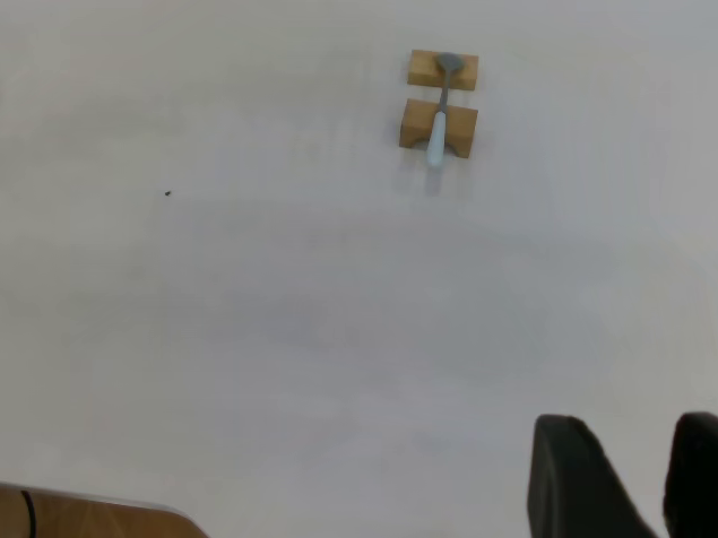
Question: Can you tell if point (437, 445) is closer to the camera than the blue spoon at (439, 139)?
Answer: Yes.

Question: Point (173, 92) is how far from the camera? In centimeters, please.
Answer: Approximately 62.3 cm.

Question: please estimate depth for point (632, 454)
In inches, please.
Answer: Approximately 18.4 in.

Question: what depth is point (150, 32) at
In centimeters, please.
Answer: Approximately 66.0 cm.

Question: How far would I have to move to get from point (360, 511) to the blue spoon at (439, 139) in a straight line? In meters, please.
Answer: Approximately 0.291 m.

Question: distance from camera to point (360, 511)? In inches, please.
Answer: Approximately 17.6 in.

